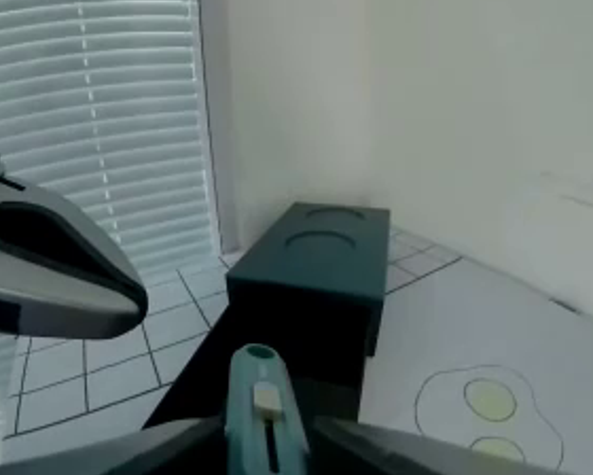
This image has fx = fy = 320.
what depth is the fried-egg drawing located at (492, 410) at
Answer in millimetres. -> about 218 mm
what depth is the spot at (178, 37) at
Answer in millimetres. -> about 394 mm
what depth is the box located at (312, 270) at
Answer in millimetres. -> about 302 mm
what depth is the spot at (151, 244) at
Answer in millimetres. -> about 462 mm
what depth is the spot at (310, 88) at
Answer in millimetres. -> about 503 mm
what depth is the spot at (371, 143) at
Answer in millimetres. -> about 587 mm
